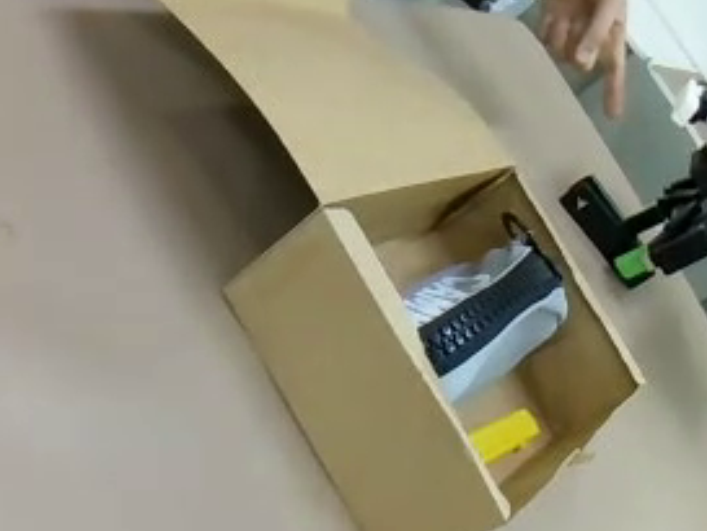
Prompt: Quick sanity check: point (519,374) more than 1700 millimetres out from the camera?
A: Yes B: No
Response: B

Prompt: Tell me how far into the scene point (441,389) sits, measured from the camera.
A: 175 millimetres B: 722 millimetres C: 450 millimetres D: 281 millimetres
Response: C

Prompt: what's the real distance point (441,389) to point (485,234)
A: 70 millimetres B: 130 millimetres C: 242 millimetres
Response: C

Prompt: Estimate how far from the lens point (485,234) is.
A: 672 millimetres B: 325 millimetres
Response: A

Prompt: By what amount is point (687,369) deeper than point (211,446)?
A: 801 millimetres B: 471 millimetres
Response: B

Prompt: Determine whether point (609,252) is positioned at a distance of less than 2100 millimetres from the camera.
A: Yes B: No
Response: A

